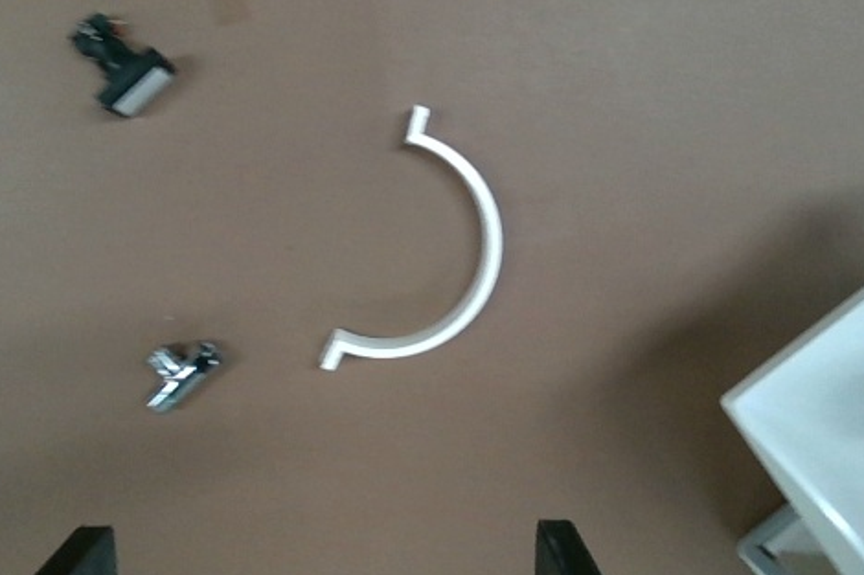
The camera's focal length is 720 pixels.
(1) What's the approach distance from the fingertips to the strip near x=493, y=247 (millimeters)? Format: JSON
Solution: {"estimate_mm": 342}
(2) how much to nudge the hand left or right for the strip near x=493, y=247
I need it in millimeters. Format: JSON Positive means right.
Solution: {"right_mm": 93}
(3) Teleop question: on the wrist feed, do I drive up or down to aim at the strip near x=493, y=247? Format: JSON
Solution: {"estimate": "up"}
